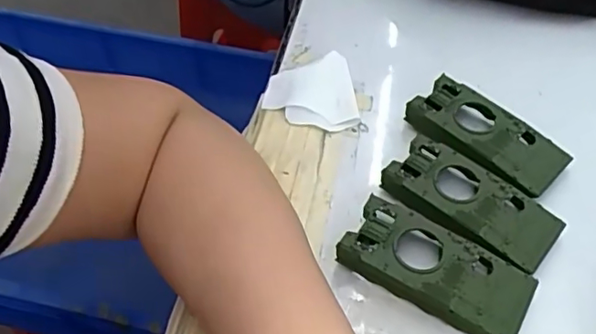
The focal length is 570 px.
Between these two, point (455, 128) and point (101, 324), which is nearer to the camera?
point (455, 128)

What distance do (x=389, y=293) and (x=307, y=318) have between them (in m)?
0.108

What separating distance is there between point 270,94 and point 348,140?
69mm

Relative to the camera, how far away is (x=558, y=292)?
31.5cm

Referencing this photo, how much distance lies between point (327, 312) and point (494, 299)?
0.383ft

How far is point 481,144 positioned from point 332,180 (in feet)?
0.329

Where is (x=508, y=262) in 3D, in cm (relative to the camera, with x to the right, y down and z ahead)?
(12.0, 5.4, 32.2)

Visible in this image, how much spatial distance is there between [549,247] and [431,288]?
0.263ft

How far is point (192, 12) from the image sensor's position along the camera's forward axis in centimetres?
111.0

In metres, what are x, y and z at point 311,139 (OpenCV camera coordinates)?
(0.009, -0.019, 0.394)

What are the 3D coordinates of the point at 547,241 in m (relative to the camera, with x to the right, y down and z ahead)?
(0.145, 0.043, 0.329)

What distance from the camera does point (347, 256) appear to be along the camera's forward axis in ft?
1.059

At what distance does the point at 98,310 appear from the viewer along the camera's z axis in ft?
1.585

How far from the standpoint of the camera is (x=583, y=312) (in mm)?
310

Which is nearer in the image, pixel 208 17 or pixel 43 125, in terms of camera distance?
pixel 43 125

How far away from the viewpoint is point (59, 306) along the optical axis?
491 millimetres

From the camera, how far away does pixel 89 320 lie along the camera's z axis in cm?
50.0

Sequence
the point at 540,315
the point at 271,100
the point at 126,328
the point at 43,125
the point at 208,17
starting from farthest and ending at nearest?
the point at 208,17 > the point at 126,328 > the point at 271,100 > the point at 540,315 > the point at 43,125

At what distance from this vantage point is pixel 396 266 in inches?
12.39

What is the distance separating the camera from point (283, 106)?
1.353ft

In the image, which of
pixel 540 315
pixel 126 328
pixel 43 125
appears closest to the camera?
pixel 43 125

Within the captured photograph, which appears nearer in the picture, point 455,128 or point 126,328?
point 455,128

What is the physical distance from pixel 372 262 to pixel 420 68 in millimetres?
378
